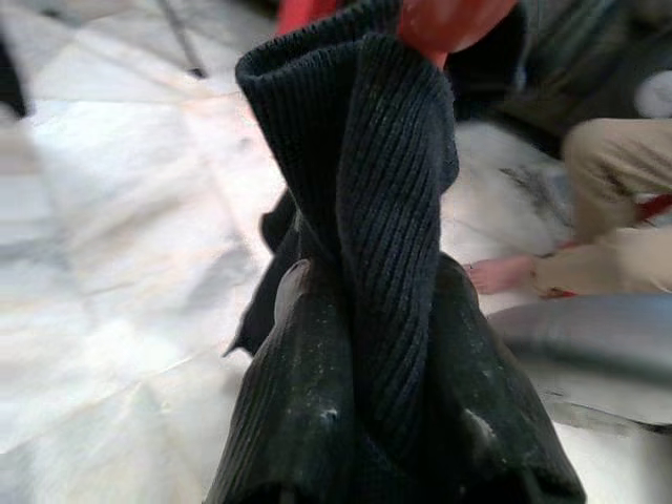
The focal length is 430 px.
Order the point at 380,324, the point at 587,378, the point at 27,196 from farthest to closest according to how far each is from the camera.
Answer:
the point at 27,196 → the point at 587,378 → the point at 380,324

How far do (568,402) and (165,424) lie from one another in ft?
2.094

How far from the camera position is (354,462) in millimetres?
56

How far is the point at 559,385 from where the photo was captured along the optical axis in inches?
12.95

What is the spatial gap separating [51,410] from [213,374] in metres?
0.256

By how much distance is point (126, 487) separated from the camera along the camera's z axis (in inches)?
25.99

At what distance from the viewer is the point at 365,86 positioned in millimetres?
64

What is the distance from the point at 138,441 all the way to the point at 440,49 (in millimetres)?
799

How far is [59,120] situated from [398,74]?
3.713 ft

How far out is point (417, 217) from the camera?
0.207ft

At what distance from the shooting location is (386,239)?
6.2 cm

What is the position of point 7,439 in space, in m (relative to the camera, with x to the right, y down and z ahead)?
(-0.514, 0.290, 0.649)

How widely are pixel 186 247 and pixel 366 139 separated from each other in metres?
0.888

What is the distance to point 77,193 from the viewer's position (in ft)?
2.884

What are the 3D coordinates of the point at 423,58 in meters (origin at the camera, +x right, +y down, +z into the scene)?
(0.013, -0.029, 0.064)

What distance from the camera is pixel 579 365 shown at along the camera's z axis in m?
0.310

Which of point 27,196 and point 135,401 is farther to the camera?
point 27,196

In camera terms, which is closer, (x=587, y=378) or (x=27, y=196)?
(x=587, y=378)

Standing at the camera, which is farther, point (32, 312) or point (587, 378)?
point (32, 312)

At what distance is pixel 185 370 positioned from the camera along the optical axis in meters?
0.769

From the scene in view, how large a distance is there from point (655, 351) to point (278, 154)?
298 mm

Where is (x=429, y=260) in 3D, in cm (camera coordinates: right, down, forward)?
(1.3, 0.1, 6.4)

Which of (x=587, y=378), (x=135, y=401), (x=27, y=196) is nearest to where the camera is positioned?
(x=587, y=378)
